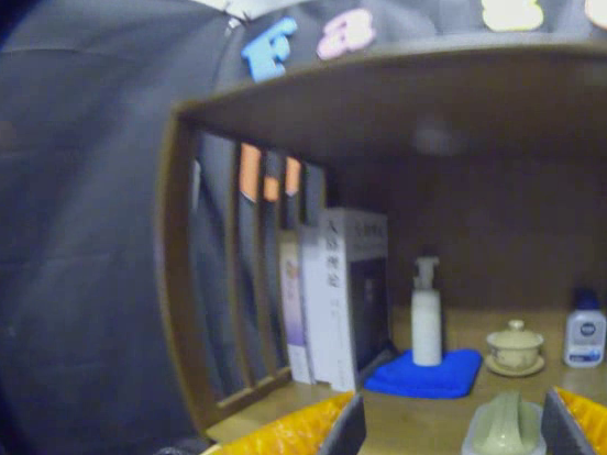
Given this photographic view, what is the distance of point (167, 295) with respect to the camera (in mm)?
336

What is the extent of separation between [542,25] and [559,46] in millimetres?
887

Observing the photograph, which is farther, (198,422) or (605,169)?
(605,169)

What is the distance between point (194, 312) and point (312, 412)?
26.7 cm

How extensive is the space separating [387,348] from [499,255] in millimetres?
249

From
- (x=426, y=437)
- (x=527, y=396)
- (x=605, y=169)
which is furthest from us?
(x=605, y=169)

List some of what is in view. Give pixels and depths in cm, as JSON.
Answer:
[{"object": "white pump bottle", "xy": [427, 313], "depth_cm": 48.5}, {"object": "wooden countertop", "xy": [414, 445], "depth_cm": 27.3}, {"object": "saucer", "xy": [516, 370], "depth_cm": 37.9}, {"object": "blue cloth", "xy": [425, 374], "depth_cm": 41.1}, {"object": "countertop stand upright books", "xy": [337, 297], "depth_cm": 43.2}]

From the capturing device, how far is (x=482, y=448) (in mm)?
210

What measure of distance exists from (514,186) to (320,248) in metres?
0.309

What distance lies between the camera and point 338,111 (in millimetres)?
361

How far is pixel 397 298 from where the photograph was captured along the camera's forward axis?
0.560 metres

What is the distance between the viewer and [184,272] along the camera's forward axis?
1.175ft

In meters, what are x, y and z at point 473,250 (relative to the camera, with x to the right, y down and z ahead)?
(0.258, 0.039, 0.495)

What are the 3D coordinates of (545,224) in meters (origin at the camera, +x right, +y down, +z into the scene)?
(0.352, -0.011, 0.433)

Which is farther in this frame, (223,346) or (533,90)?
(223,346)

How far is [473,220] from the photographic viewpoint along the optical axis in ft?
1.632

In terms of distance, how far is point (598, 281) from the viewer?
379 mm

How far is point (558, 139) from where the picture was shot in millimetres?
337
